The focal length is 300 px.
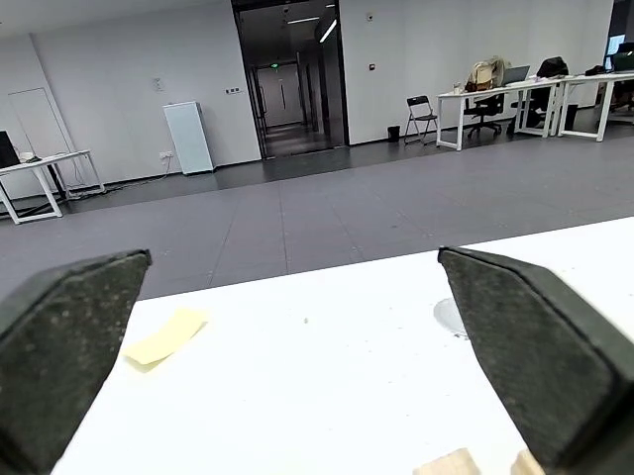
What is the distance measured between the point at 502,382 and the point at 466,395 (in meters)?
0.198

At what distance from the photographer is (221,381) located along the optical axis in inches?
11.11

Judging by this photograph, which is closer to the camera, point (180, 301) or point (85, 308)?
point (85, 308)

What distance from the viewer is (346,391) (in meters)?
0.253

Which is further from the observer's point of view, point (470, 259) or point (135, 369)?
point (135, 369)

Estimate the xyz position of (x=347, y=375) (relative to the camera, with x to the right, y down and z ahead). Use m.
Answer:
(0.031, 0.114, 0.267)

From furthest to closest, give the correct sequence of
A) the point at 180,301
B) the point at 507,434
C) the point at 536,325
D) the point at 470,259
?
the point at 180,301
the point at 507,434
the point at 470,259
the point at 536,325

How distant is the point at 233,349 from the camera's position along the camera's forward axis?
0.316m

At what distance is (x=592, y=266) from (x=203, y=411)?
45.2 centimetres

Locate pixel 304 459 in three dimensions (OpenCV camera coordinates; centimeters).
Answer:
(-0.5, 14.7, 20.9)

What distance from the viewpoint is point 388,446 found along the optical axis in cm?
20.9

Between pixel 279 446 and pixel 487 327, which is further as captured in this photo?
pixel 279 446

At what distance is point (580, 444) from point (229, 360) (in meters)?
0.294

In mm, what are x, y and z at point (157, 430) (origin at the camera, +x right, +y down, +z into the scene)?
(-127, 150, 246)

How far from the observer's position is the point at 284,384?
0.269m

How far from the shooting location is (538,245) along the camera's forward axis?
417 mm

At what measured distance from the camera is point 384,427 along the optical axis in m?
0.221

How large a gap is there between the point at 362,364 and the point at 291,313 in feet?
0.362

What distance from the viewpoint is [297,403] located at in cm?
25.0

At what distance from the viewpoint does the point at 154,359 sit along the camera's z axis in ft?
1.029

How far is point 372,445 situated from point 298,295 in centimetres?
20.2

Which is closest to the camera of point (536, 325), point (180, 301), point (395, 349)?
point (536, 325)

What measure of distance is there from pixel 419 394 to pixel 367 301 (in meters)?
0.129
